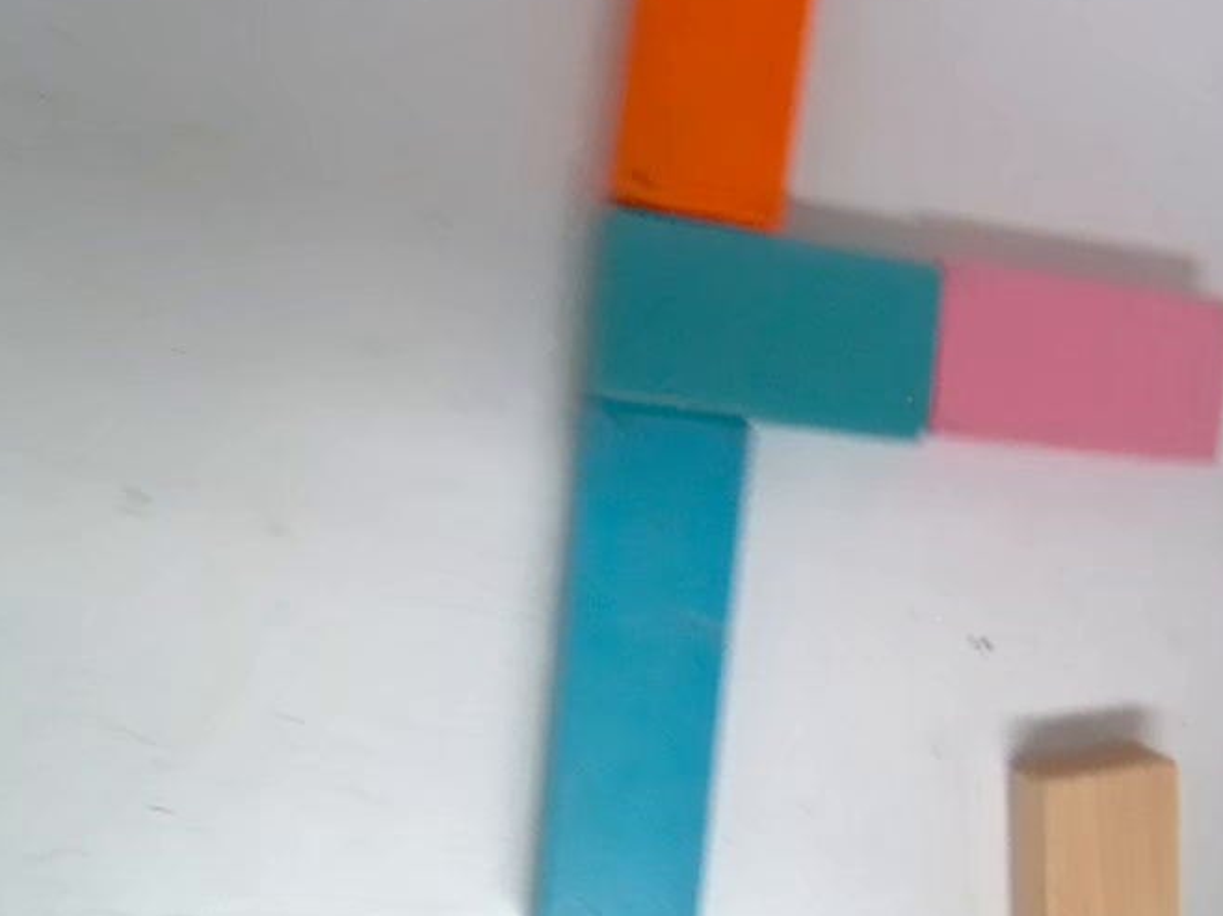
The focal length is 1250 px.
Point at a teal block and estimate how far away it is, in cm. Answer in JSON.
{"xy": [757, 327], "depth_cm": 21.0}
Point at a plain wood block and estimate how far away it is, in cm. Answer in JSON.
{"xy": [1091, 807], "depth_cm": 23.6}
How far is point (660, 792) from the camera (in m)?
0.216
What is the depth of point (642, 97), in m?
0.202
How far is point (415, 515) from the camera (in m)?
0.214
